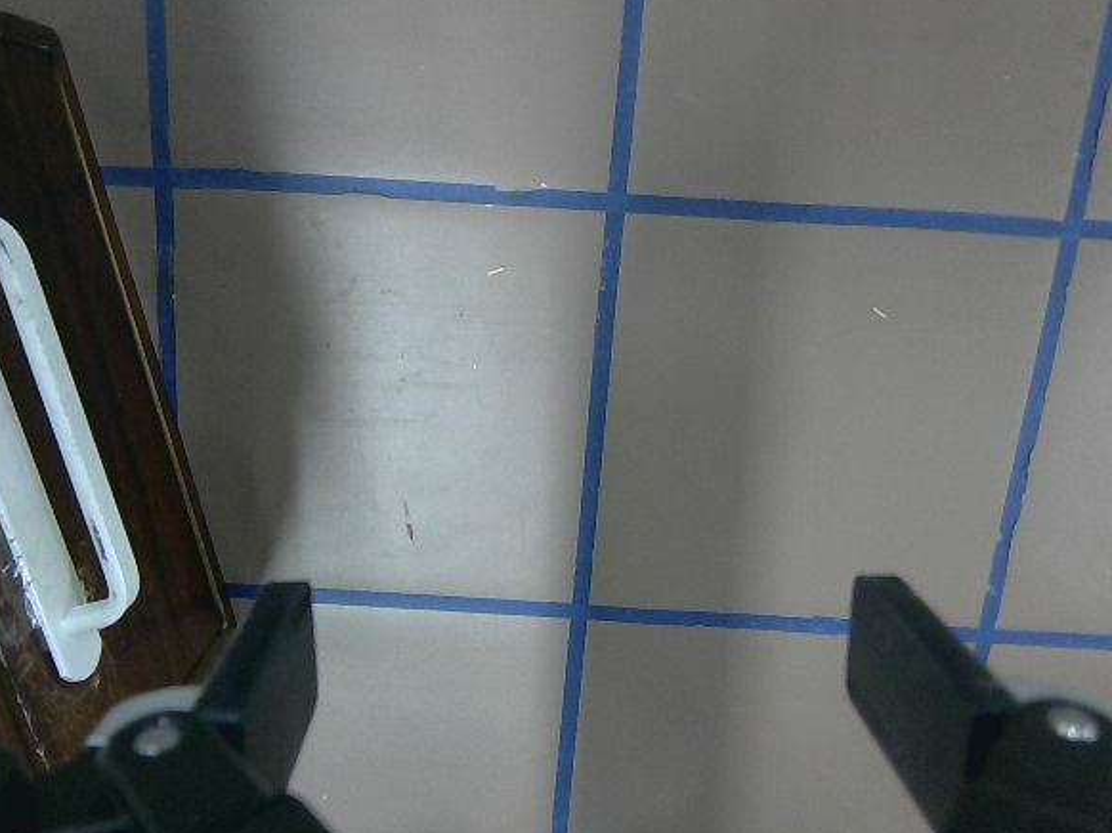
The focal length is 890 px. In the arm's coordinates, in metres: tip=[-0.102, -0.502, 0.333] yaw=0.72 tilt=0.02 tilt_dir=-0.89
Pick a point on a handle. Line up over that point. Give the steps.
Handle: pixel (69, 621)
Spot straight below the gripper: (551, 318)
Error right in the image: about -0.189 m
Error up in the image: about -0.090 m
Image right, in the arm's axes = (cos(yaw), sin(yaw)) = (cos(0.72), sin(0.72)) = (0.752, 0.659)
Image up, in the arm's axes = (-sin(yaw), cos(yaw)) = (-0.659, 0.752)
Move = error right * image right + error up * image up = -0.189 * (0.752, 0.659) + (-0.090) * (-0.659, 0.752) = (-0.083, -0.192) m
Target = tip + move = (-0.102, -0.502) + (-0.083, -0.192) = (-0.185, -0.694) m
Distance to move = sqrt((-0.083)^2 + (-0.192)^2) = 0.209 m
Lined up to begin with (within 0.02 m)? 0.209 >= 0.02, so no
